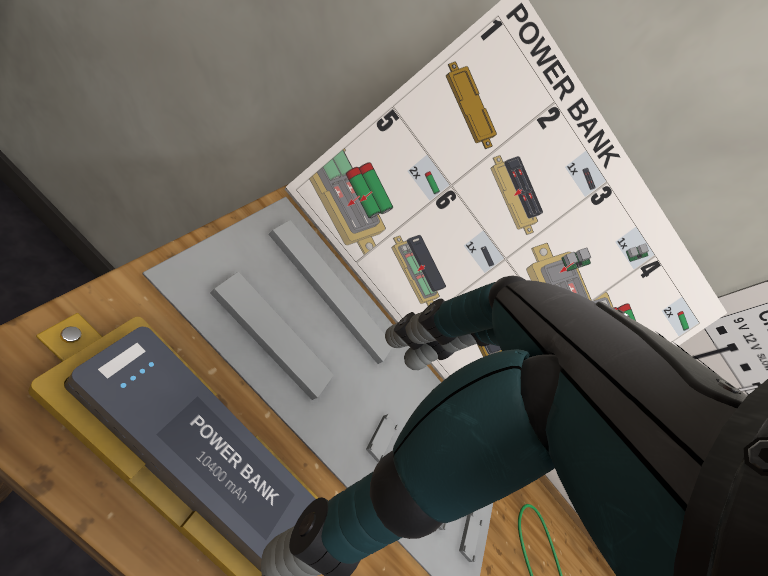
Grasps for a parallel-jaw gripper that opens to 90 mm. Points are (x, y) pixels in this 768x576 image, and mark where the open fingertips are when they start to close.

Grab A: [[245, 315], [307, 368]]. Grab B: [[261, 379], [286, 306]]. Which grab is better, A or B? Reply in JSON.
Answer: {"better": "B", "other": "too_narrow"}

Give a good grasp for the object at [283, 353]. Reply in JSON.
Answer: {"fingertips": [[253, 357], [290, 320]]}

